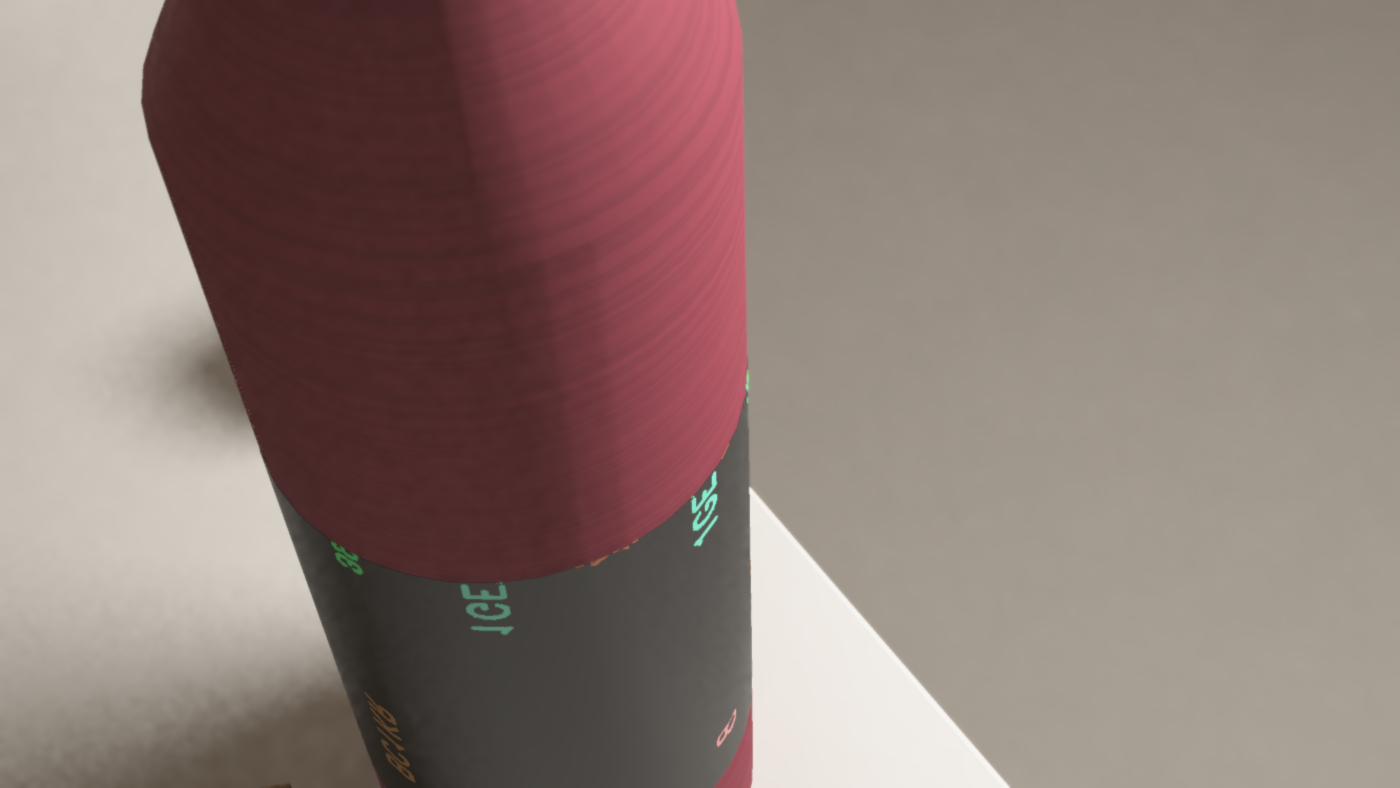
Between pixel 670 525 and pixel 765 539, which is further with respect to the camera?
pixel 765 539

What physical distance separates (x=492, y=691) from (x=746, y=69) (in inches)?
49.52

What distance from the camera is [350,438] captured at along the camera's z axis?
11.82 inches

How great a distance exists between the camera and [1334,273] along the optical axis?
1433 mm

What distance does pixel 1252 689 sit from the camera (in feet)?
4.052

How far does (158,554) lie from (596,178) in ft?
0.950

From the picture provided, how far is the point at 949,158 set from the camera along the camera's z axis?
151.1 centimetres

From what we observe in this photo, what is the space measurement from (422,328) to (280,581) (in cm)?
25.4

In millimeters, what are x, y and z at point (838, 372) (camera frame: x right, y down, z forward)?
(97, -15, 1392)

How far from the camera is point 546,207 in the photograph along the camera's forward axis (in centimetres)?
26.5

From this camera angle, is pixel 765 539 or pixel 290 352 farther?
pixel 765 539

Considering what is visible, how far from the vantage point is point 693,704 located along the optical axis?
39.2 cm

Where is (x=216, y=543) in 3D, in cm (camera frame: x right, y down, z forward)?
(-12.6, 3.9, 51.8)

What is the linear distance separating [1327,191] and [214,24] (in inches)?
52.44

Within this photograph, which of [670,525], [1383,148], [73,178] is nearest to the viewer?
[670,525]

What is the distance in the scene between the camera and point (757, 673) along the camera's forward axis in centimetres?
49.1

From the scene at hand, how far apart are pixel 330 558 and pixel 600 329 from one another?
0.273ft

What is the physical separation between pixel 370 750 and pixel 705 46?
201mm

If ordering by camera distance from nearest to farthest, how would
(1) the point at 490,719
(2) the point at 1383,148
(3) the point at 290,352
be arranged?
(3) the point at 290,352, (1) the point at 490,719, (2) the point at 1383,148

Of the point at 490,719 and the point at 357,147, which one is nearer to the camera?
the point at 357,147

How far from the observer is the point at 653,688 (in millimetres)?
373

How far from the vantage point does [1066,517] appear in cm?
131.5

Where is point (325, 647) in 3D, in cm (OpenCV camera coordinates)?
(-9.4, 6.4, 49.9)
